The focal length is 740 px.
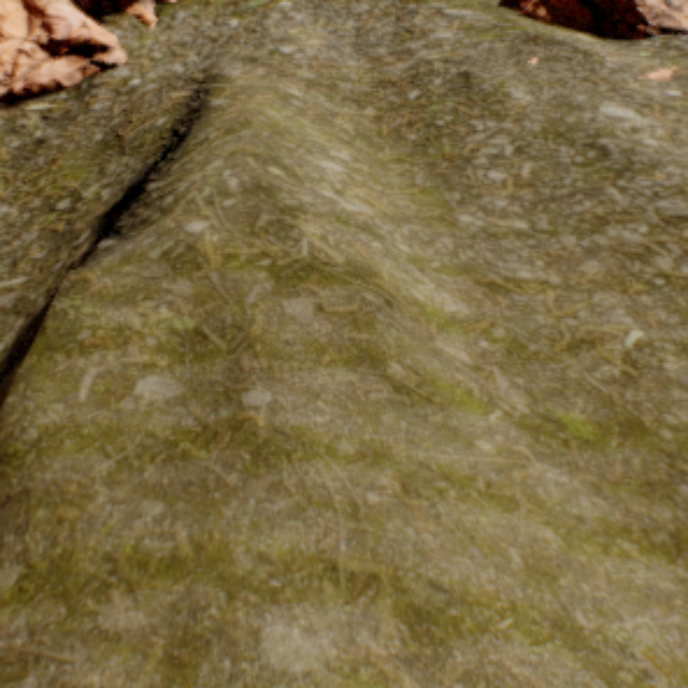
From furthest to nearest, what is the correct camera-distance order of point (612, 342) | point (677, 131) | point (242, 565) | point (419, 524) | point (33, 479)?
1. point (677, 131)
2. point (612, 342)
3. point (33, 479)
4. point (419, 524)
5. point (242, 565)

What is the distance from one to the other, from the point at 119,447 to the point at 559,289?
14469mm

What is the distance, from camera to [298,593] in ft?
47.7

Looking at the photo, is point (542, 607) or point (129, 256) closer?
point (542, 607)

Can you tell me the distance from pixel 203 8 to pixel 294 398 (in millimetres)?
44890

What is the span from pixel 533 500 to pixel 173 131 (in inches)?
1062

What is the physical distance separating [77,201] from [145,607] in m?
26.3

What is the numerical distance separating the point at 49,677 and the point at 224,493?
4.25m

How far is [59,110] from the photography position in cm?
4551

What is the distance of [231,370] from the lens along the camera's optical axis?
19577mm

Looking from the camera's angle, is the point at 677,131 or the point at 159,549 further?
the point at 677,131

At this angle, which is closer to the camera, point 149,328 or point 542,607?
point 542,607

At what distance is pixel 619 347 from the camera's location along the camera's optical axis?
22.1 meters

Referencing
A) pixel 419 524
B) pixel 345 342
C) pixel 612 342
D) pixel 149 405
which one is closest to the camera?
pixel 419 524

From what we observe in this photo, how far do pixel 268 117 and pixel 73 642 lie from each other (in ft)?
75.1

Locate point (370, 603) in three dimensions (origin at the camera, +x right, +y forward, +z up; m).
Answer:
(0.47, 14.48, -4.38)

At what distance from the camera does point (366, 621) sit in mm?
14200

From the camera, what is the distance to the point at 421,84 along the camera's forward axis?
129 ft

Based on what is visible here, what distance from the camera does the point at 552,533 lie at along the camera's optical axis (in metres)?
16.7

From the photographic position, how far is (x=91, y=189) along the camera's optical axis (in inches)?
1433

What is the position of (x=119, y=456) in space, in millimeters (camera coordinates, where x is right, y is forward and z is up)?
(-5032, 17619, -2340)

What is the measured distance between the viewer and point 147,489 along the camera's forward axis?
660 inches

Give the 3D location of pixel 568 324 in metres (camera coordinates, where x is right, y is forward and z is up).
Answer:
(6.85, 23.12, 0.76)
